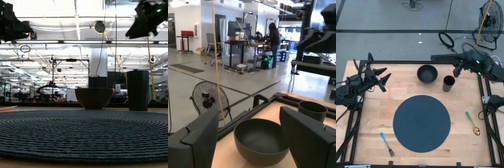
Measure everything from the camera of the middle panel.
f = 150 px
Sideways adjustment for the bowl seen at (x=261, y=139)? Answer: 7.1 cm right
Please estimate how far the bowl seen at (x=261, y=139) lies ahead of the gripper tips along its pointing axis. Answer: Approx. 27.1 cm
